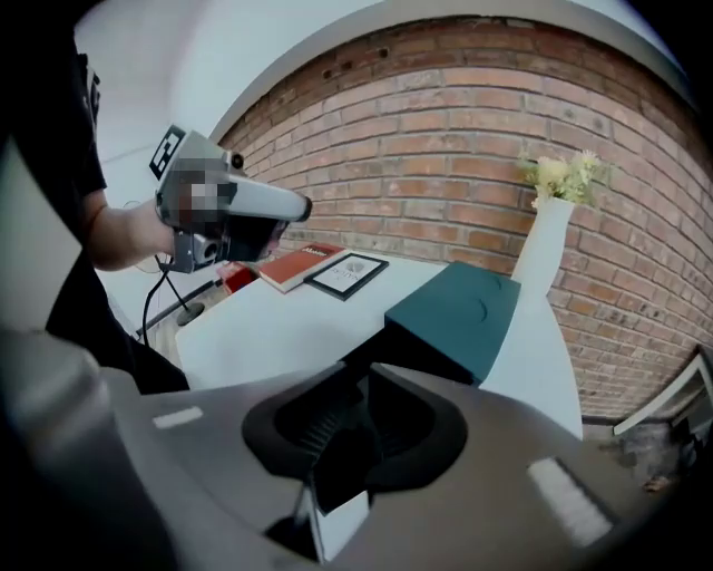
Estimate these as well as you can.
How far does the teal box located at (x=461, y=312) sit from the tray located at (x=373, y=355)? Answer: about 14.3 centimetres
Is pixel (x=464, y=143) more in the foreground than the teal box located at (x=461, y=312)? Write 1 for yes and 0 for no. Answer: 0
Depth reading at the tray located at (x=373, y=355)? Answer: about 23.2 centimetres
Which of the two, pixel (x=246, y=293) or pixel (x=281, y=346), is further from the camera? Answer: pixel (x=246, y=293)
Of pixel (x=451, y=351) and pixel (x=420, y=131), which one is farther from the camera? Answer: pixel (x=420, y=131)
